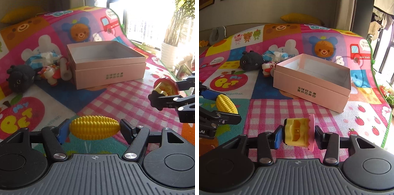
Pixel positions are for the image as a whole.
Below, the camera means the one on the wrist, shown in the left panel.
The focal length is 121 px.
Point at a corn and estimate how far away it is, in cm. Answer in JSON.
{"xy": [94, 127], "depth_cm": 12.6}
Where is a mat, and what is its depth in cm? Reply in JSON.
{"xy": [14, 101], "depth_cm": 25.3}
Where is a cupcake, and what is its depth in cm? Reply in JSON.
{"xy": [166, 88], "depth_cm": 17.4}
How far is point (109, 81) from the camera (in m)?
0.304
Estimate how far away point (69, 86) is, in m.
0.303
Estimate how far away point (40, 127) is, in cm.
20.0
